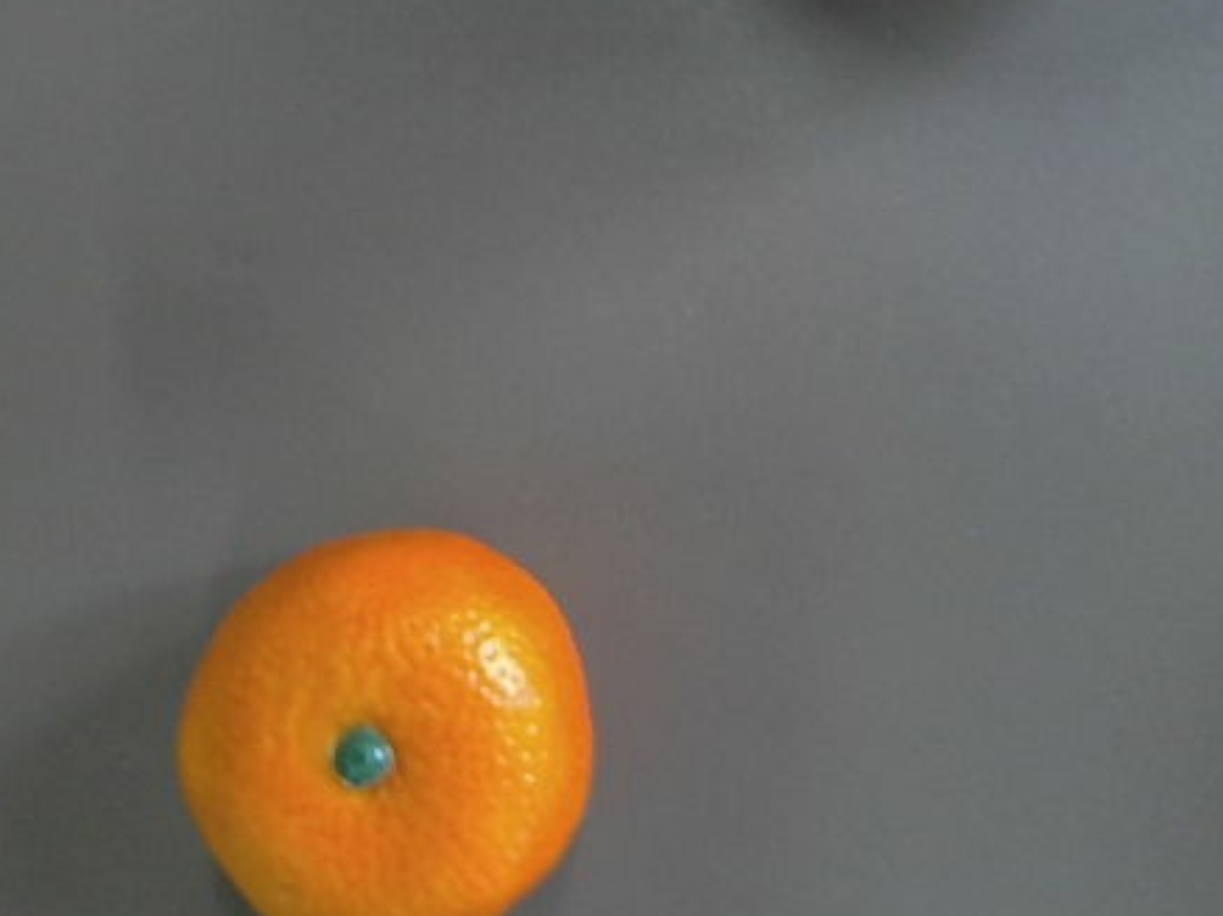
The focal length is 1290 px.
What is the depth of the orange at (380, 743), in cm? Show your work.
Physical size ≈ 6.9 cm
Opposite edges: (183, 777), (588, 709)
Apparent size = √((588 − 183)² + (777 − 709)²) = 411 px
Distance from the camera = focal length × physical size / apparent size = 1290 × 6.9 / 411 = 21.7 cm
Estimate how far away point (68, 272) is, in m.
0.278
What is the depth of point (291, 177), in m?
0.278
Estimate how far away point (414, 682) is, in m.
0.211
